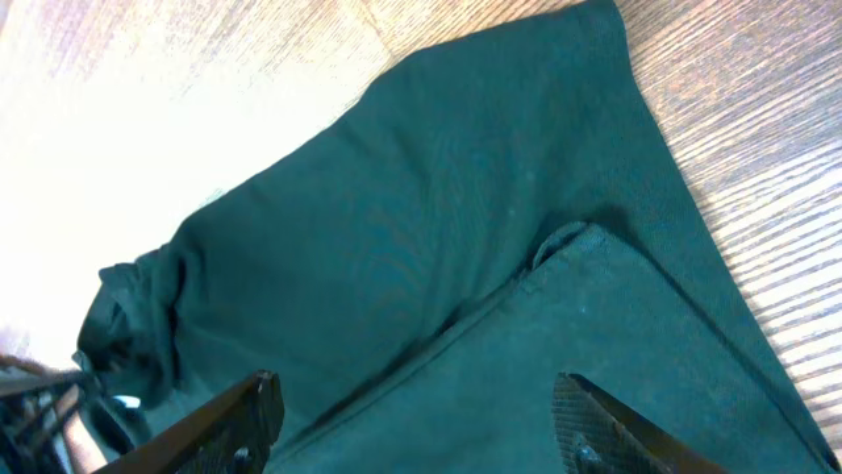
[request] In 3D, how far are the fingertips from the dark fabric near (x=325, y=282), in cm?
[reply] approx. 20.9 cm
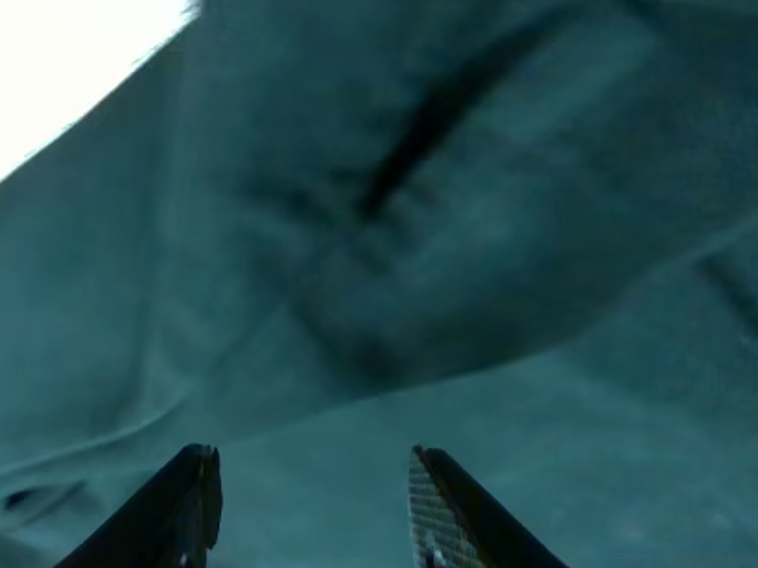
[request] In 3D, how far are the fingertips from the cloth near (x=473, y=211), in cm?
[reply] approx. 5.3 cm
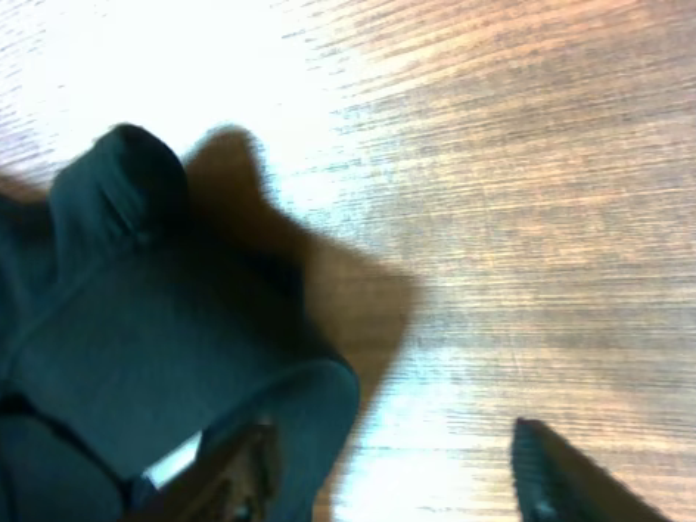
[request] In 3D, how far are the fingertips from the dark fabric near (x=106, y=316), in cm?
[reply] approx. 10.2 cm
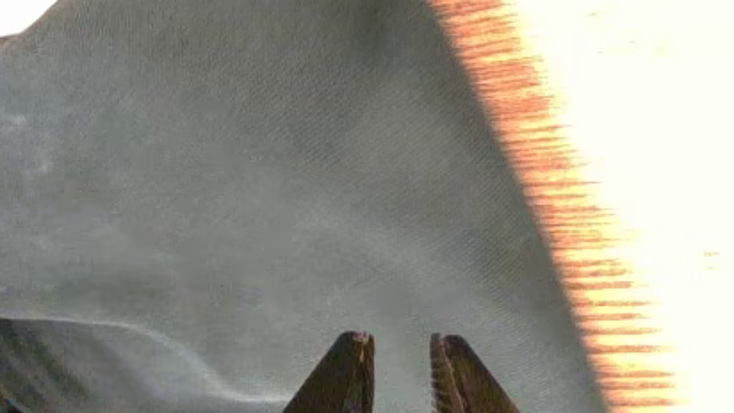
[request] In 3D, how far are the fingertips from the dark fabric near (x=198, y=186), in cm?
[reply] approx. 8.9 cm
